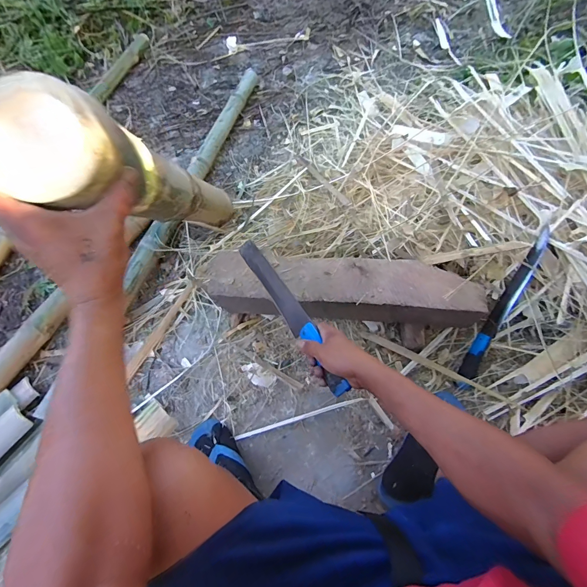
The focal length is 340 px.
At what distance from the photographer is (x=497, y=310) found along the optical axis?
76.0 centimetres

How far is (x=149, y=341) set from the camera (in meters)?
0.840

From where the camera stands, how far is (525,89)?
99.0 centimetres

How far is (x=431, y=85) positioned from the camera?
3.964 ft

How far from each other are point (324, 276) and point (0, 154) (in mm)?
550

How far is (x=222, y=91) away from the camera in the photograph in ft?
4.167

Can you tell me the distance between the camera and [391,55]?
4.387 ft

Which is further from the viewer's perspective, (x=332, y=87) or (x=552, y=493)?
(x=332, y=87)

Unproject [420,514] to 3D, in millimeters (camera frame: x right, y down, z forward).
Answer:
(191, 330, 510)

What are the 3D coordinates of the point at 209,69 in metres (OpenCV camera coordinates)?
(-0.331, -0.888, 1.337)

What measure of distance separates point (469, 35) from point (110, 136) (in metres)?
1.717

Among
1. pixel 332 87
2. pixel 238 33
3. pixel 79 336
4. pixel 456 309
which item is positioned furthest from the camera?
pixel 238 33

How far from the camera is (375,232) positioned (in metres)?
0.824

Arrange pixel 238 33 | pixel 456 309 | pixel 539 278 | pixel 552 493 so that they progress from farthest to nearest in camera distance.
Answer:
1. pixel 238 33
2. pixel 539 278
3. pixel 456 309
4. pixel 552 493

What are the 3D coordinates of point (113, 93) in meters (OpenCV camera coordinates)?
(-0.666, -0.742, 1.253)

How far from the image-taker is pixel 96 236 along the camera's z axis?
287 millimetres

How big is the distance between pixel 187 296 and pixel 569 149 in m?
1.009

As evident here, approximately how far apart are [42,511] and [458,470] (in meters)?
0.390

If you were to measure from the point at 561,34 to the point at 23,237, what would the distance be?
1.857m

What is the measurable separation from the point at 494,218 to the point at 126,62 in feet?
4.676

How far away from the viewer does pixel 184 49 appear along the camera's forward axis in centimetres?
138.7

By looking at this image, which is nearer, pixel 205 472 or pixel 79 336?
pixel 79 336

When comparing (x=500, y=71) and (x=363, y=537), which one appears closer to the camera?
(x=363, y=537)
